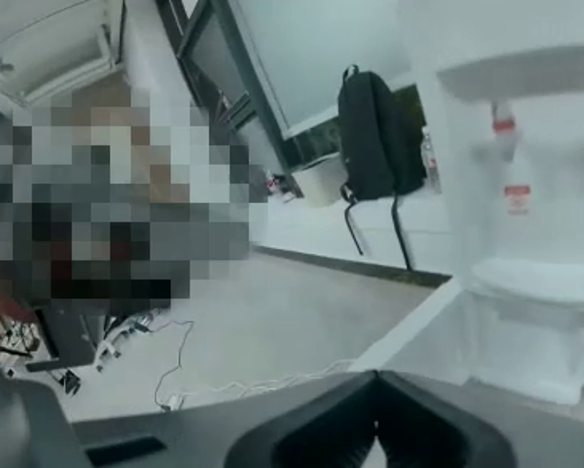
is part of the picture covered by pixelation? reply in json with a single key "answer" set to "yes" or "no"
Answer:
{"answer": "yes"}
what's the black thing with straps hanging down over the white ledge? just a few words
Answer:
a black backpack
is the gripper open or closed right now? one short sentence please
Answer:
the gripper looks closed, with its finger tips touching.
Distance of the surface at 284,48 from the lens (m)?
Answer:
1.177 m.
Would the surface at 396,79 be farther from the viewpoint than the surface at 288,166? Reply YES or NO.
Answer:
NO.
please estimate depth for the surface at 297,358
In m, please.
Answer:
0.935 m.
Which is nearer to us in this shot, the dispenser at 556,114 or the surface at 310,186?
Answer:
The dispenser at 556,114.
